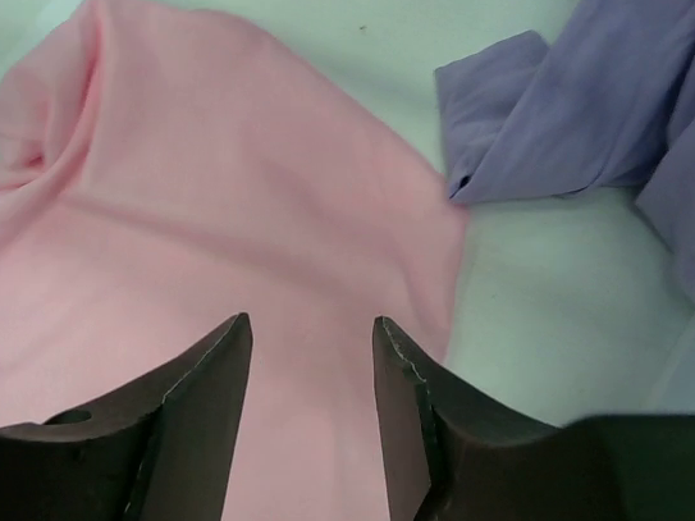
<question>Camera distance of pixel [118, 370] in millimeters?</question>
<answer>about 334 mm</answer>
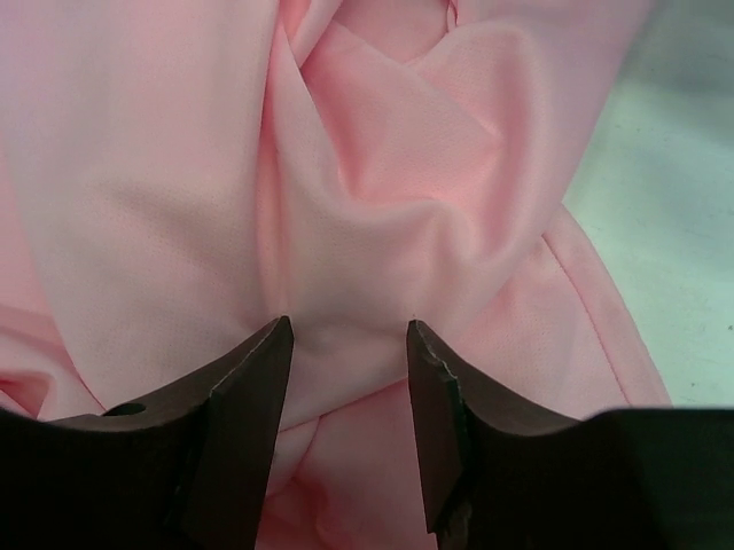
<question>Camera distance of pixel [626, 503] in millimeters?</question>
<answer>about 35 mm</answer>
